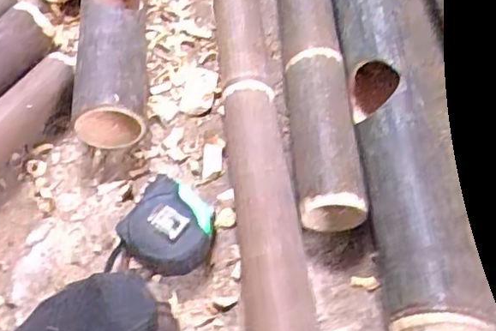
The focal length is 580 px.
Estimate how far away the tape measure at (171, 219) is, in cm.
53.9
